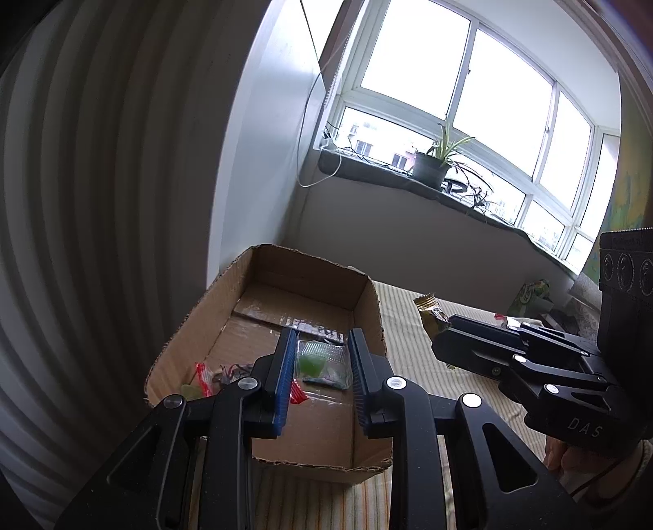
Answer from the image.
the point at (434, 244) to the point at (117, 248) depth separation = 65.5 cm
farther one between the point at (188, 389) and the point at (519, 338) = the point at (188, 389)
the point at (220, 236) or the point at (214, 151) in front = the point at (214, 151)
camera range to the point at (320, 458) = 16.4 cm
dist the point at (320, 458) to the point at (188, 389) = 12.2 cm
